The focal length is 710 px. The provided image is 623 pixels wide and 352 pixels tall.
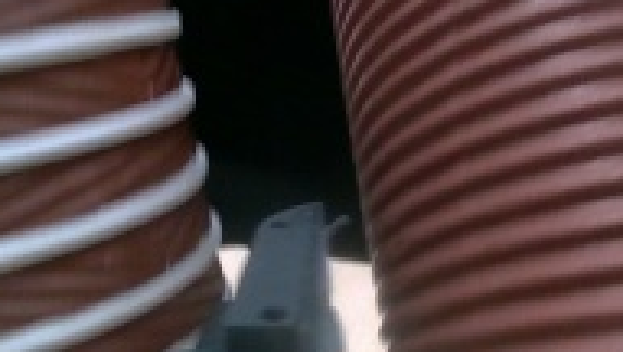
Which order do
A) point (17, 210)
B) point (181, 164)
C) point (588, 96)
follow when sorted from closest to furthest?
point (588, 96) < point (17, 210) < point (181, 164)

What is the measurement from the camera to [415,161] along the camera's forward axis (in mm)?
103

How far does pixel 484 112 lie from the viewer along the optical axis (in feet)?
0.313

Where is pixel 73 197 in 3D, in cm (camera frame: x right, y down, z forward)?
(-3.9, 0.4, 11.8)

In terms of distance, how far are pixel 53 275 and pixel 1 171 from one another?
0.019 meters

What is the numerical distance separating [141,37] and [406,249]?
6.1 cm

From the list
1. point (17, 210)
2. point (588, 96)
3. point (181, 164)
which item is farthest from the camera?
point (181, 164)

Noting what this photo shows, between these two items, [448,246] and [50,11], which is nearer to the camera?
[448,246]

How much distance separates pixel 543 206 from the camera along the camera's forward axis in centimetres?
8.7

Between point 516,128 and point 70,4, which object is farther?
point 70,4

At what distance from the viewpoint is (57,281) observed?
11.8 cm

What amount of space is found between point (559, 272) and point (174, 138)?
79mm

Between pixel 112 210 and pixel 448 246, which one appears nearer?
pixel 448 246

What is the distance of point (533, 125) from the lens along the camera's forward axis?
9.1 cm

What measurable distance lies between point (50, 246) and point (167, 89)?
0.122ft

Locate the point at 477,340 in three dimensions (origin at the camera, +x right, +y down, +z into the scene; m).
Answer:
(0.021, 0.021, 0.089)

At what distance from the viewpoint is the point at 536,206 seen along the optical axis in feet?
0.285

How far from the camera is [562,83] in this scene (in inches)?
3.52

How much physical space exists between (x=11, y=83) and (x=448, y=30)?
6.7 centimetres

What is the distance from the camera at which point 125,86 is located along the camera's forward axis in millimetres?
126

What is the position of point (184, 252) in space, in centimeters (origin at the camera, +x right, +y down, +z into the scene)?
(-2.2, 1.3, 12.2)

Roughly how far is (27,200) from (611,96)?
88mm

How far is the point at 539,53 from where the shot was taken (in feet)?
0.302
